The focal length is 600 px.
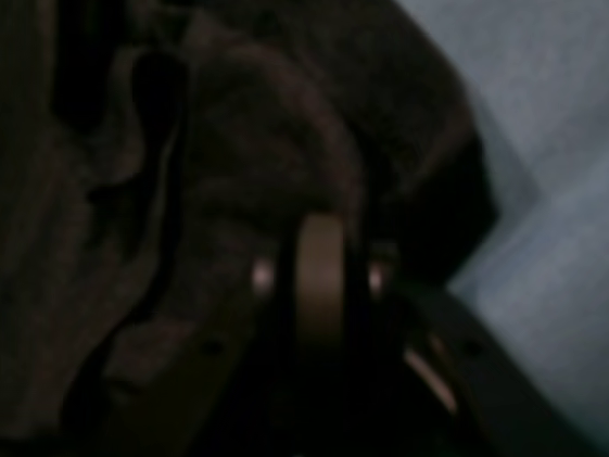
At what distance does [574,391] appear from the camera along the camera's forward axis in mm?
95

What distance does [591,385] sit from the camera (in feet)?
0.306

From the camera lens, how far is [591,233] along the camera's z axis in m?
0.099

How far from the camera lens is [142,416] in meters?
0.070

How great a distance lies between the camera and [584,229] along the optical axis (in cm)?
10.0

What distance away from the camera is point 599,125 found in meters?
0.102

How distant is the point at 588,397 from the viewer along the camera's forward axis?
0.093 meters

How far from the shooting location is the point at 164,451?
0.063 meters
